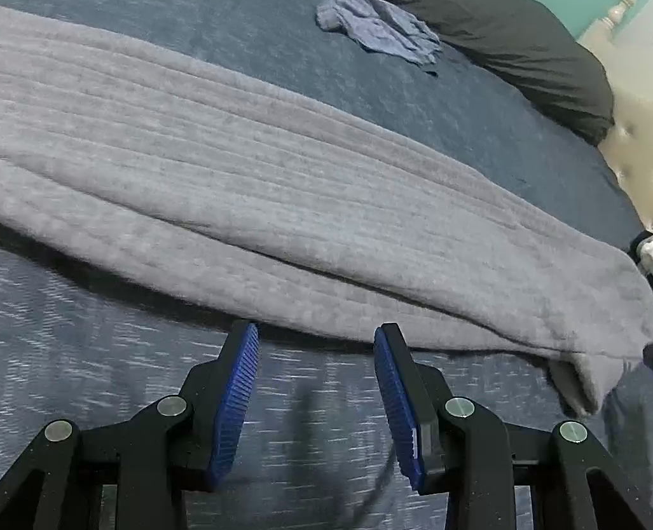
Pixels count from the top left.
- Pick the nearer of the spot at pixel <591, 247> and the spot at pixel <496, 72>.
- The spot at pixel <591, 247> is in front.
- The spot at pixel <268, 89> from the spot at pixel <477, 250>, distance? A rough figure will do.
- ~195 mm
- How much further away from here is the spot at pixel <477, 250> than the spot at pixel <133, 131>? A rough figure will do.
- 110 mm farther.
- Which of these is closer to the viewer: the spot at pixel <268, 89> or the spot at pixel <173, 426>?
- The spot at pixel <173, 426> is closer to the camera.
- What's the range from the camera to the spot at pixel <64, 292>? A rough figure will do.
- It's 138 mm away.
